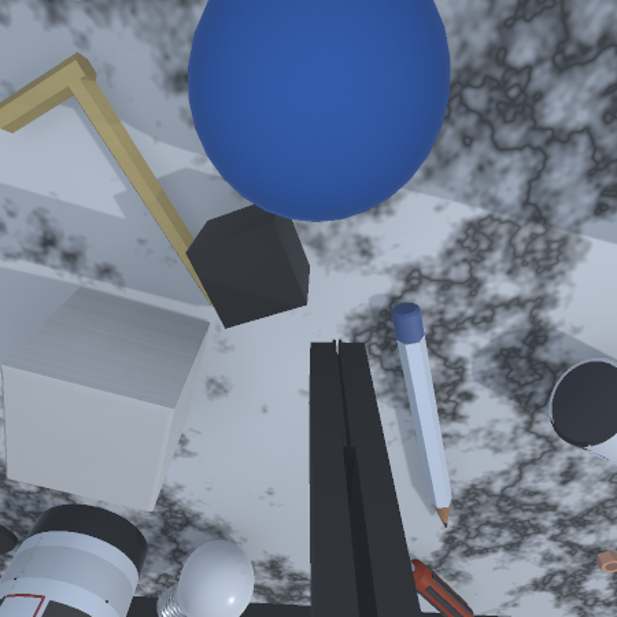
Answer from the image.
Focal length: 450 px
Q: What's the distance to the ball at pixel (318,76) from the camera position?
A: 0.076 meters.
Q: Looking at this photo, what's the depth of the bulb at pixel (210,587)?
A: 0.210 meters.
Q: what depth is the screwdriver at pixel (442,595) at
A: 0.238 meters.
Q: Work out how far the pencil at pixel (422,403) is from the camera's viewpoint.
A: 0.175 meters.
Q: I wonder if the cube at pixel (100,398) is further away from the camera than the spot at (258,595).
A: Nope.
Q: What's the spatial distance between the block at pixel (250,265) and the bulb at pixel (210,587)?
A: 0.167 meters.
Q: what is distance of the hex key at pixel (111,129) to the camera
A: 0.129 meters.
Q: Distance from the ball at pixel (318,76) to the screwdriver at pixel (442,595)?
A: 0.257 meters.
